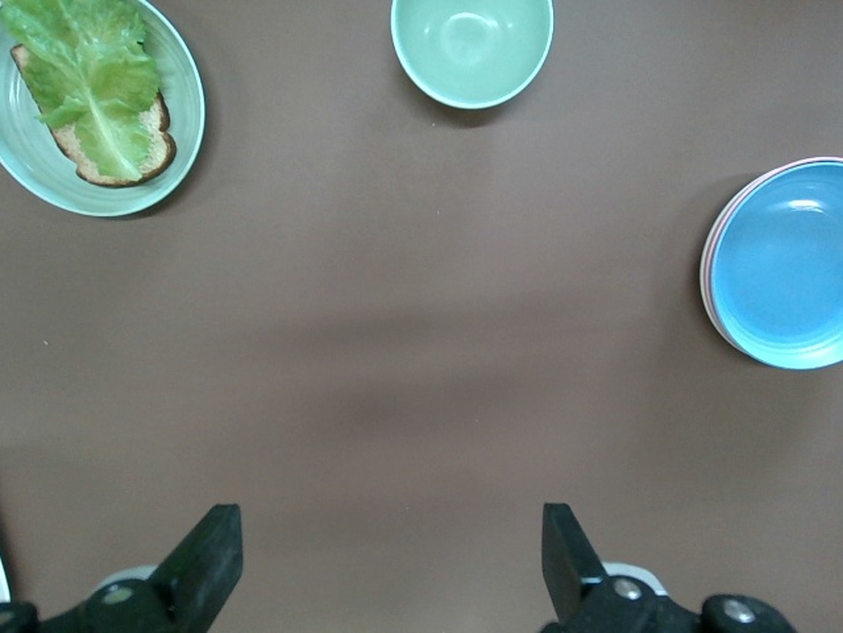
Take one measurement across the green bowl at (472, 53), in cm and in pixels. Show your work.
Physical size ≈ 12.6 cm
Edge pixels: (398, 54), (547, 54)
Apparent size = 547 − 398 = 149 px
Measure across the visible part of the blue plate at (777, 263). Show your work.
Physical size ≈ 19.3 cm
Edge pixels: (776, 170), (776, 365)
Apparent size = 365 − 170 = 195 px
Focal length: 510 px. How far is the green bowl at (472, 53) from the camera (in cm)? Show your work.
Depth = focal length × physical size ÷ apparent size = 510 × 12.6 ÷ 149 = 43.1 cm
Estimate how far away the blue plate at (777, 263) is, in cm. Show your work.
Depth = focal length × physical size ÷ apparent size = 510 × 19.3 ÷ 195 = 50.5 cm
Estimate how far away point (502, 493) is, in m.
0.562
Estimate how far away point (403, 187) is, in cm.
49.2
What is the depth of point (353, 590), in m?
0.582
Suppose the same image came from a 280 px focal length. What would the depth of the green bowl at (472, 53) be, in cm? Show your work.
Depth = focal length × physical size ÷ apparent size = 280 × 12.6 ÷ 149 = 23.7 cm
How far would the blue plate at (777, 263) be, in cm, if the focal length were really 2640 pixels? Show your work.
Depth = focal length × physical size ÷ apparent size = 2640 × 19.3 ÷ 195 = 261.3 cm
